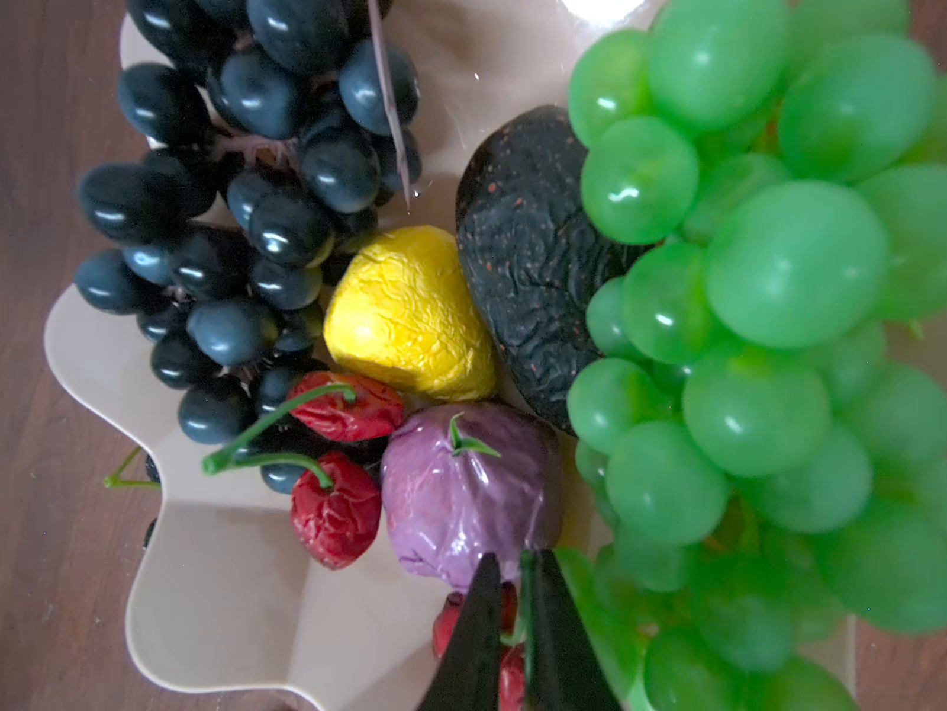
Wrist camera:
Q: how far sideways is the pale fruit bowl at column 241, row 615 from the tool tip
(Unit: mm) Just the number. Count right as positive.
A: -91
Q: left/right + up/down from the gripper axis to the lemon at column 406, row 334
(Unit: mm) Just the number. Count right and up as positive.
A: (-31, 39)
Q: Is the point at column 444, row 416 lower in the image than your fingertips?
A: no
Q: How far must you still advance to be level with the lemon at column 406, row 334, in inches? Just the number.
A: 1.7
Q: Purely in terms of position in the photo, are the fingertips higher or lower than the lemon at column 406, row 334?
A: lower
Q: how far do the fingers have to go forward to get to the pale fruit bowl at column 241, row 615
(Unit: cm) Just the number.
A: 2.1
